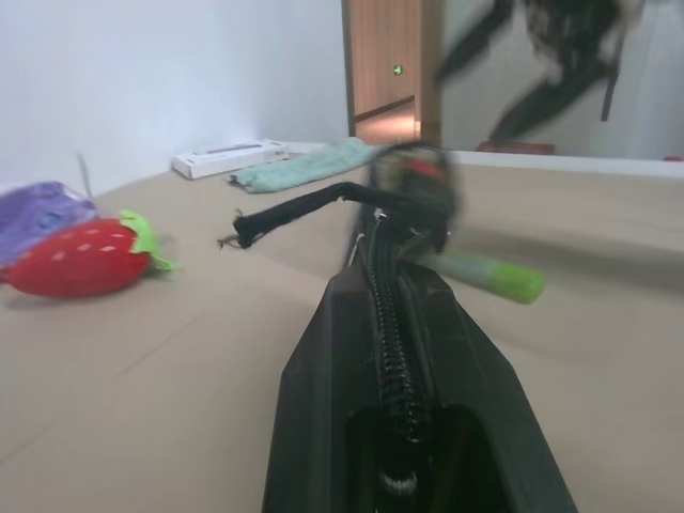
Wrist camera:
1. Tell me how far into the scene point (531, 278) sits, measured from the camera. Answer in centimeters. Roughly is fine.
30 centimeters
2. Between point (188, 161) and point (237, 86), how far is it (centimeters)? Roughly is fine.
22 centimeters
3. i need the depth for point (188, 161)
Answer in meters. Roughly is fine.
0.71 meters
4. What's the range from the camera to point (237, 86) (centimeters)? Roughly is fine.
83 centimeters
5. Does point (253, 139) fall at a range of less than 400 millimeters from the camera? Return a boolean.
False
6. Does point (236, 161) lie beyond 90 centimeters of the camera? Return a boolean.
False
